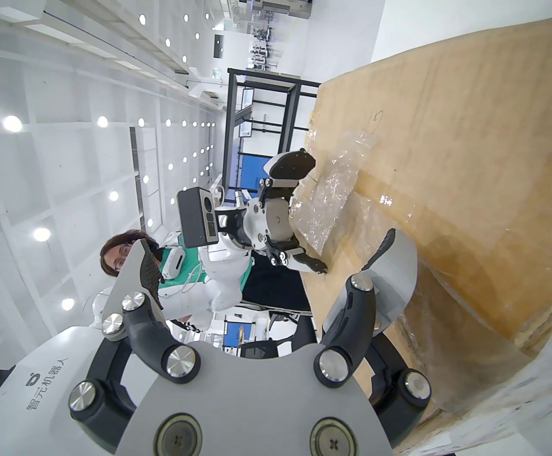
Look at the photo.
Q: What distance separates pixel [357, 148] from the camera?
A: ~17.1 centimeters
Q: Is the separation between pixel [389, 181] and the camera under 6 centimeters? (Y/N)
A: N
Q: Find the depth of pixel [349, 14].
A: ~204.1 centimeters
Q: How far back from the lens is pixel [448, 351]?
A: ~8.0 centimeters
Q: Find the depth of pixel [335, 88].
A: ~22.0 centimeters
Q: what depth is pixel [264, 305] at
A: ~122.3 centimeters
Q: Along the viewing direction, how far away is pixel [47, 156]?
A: ~283.3 centimeters
